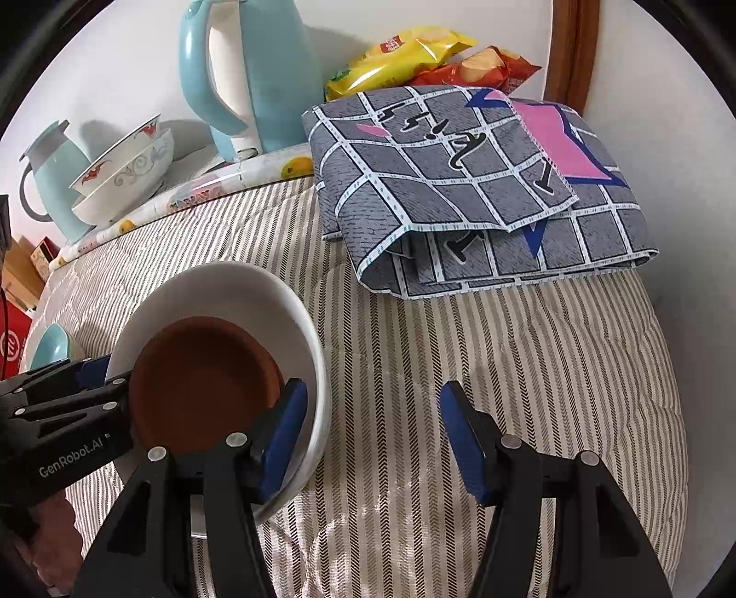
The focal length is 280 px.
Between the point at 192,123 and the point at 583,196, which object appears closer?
the point at 583,196

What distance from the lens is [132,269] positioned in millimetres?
220

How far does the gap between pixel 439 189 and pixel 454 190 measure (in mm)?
12

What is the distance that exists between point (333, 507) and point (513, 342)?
5.26 inches

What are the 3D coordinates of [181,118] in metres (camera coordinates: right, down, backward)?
(-0.315, -0.319, -0.300)

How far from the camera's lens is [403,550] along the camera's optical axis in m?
0.102

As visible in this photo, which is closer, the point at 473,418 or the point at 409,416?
the point at 473,418

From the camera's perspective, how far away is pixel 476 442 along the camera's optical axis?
0.244 feet

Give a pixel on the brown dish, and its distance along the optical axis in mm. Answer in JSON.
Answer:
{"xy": [203, 377], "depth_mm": 111}

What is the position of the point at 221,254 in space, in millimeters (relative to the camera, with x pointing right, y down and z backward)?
(-126, -49, -208)

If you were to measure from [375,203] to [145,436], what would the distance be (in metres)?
0.158

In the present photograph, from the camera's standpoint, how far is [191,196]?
0.234m

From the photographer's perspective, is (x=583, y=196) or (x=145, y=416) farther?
(x=583, y=196)

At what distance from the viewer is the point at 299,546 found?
4.15 inches

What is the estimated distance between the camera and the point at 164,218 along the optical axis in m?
0.253

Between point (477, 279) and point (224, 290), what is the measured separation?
5.72 inches

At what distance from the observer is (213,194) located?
0.239 meters

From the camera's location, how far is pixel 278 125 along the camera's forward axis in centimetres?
23.1
